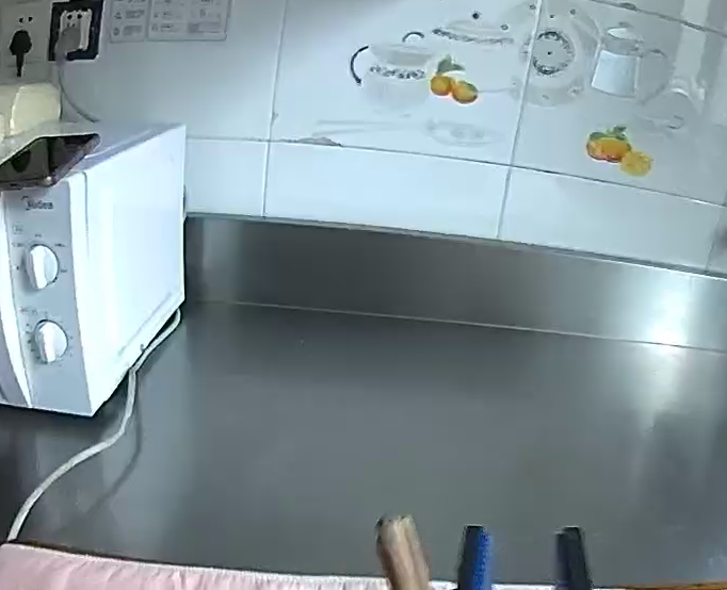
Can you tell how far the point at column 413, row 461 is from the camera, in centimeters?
~62.1 cm

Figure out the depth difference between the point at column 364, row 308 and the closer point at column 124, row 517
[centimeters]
~43.5 cm

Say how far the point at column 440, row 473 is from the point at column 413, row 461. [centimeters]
~3.2 cm

